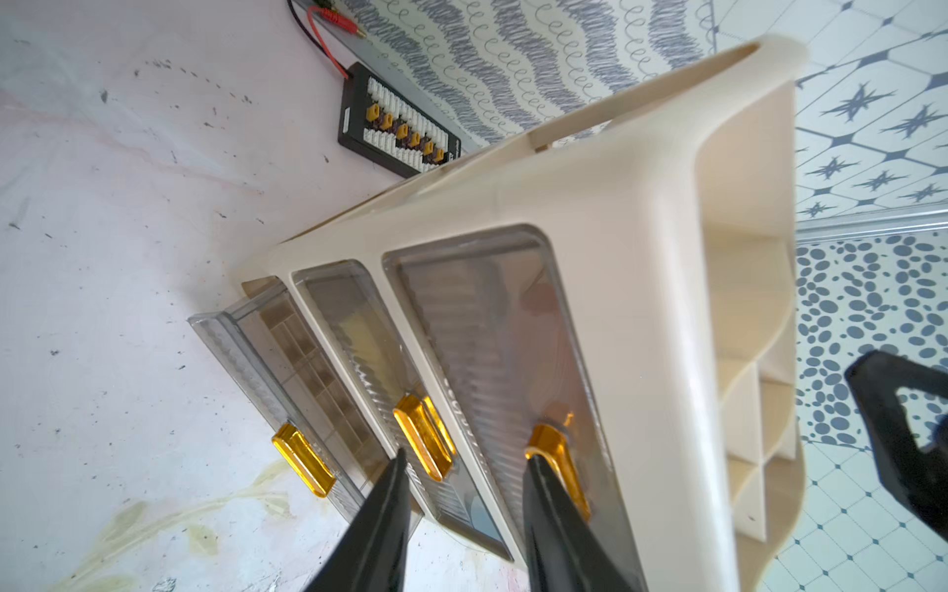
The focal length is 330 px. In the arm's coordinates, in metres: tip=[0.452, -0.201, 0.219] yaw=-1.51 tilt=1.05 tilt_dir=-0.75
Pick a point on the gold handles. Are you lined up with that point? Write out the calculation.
Gold handles: pixel (422, 442)
Going straight down, the gripper lands at: (227, 406)
Error right in the image ≈ 0.040 m
Error up in the image ≈ -0.008 m
Image right, in the arm's axes = (cos(yaw), sin(yaw)) = (cos(-1.51), sin(-1.51)) = (0.061, -0.998)
Image up, in the arm's axes = (-sin(yaw), cos(yaw)) = (0.998, 0.061)
Move = error right × image right + error up × image up = 0.040 × (0.061, -0.998) + (-0.008) × (0.998, 0.061) = (-0.006, -0.040) m
Goal = tip + move = (0.452, -0.201) + (-0.006, -0.040) = (0.446, -0.241) m
Distance to move = √((-0.006)² + (-0.040)²) = 0.040 m
Lined up (within 0.02 m)? 0.040 ≥ 0.02, so no
